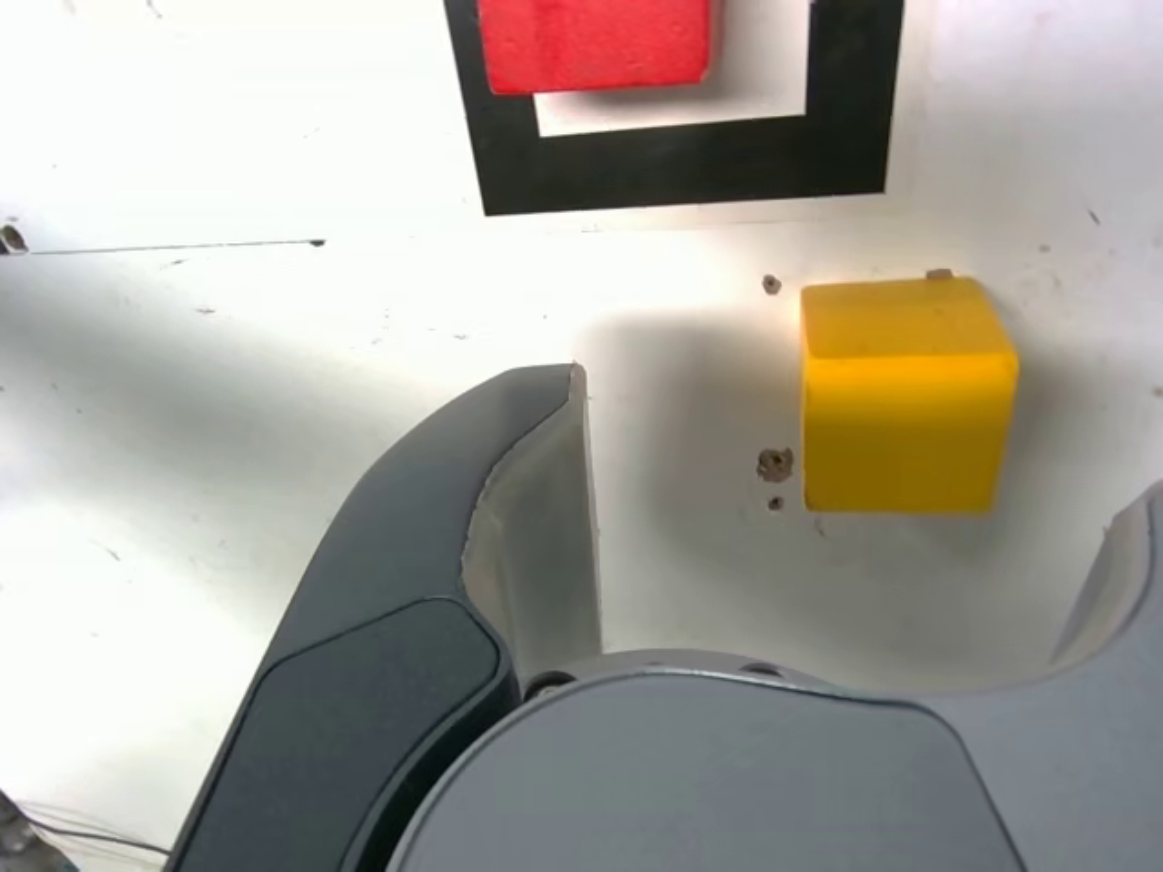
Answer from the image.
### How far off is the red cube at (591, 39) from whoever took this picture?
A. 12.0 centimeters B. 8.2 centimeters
A

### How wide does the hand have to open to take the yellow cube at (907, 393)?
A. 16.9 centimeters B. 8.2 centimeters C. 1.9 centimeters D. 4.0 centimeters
D

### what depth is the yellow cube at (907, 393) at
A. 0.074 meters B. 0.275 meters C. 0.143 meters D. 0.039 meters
C

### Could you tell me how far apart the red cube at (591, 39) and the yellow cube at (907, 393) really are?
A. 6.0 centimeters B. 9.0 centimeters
B

